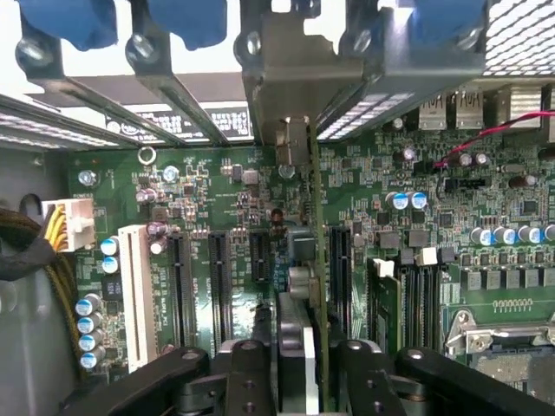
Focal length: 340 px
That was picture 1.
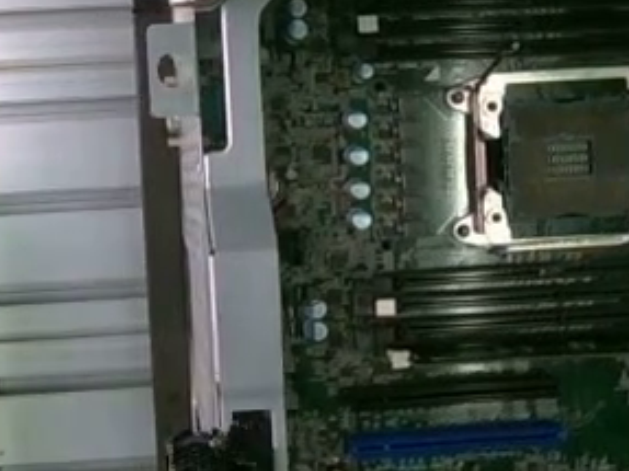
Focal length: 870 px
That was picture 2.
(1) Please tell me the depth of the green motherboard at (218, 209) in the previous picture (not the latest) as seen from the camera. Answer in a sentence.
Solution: The camera is 6.8 inches from the green motherboard at (218, 209) in the previous picture (not the latest).
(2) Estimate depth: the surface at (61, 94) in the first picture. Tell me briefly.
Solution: Close to 3.0 inches.
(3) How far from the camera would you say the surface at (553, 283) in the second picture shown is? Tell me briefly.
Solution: Depth: 15.2 inches.
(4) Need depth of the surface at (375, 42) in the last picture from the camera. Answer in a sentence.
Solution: Its depth is about 14.0 inches.
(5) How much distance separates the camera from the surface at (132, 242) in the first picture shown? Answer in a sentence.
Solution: The camera is 6.3 inches from the surface at (132, 242) in the first picture shown.
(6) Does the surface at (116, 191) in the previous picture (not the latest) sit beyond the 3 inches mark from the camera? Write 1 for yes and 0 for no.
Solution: 1
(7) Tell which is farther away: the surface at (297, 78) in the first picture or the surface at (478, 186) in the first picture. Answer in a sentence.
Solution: The surface at (478, 186) in the first picture sits farther back.
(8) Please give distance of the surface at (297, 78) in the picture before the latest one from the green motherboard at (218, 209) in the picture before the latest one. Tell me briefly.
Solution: roughly 4.4 inches
